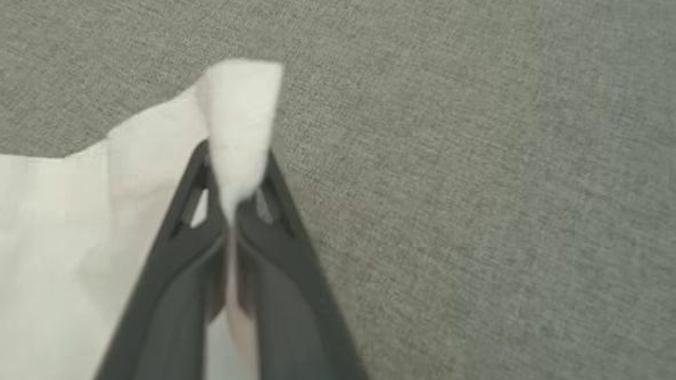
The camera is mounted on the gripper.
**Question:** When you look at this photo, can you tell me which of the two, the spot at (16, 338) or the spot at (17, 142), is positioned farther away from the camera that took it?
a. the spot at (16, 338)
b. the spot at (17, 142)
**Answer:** b

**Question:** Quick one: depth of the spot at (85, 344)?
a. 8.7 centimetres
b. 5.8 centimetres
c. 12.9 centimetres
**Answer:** c

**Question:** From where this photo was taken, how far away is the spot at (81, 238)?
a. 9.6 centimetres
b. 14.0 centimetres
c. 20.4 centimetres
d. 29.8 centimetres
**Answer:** b

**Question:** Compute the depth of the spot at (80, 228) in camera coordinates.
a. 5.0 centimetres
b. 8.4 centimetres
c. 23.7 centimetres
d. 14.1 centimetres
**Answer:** d

